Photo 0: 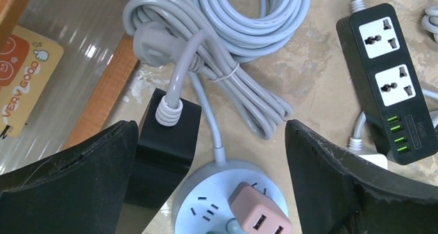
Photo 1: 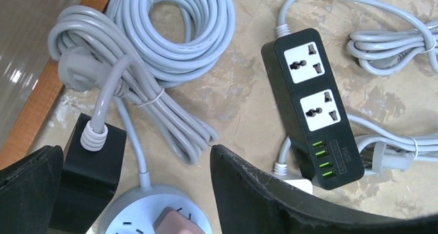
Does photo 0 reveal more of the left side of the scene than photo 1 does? yes
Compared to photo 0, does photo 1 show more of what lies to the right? yes
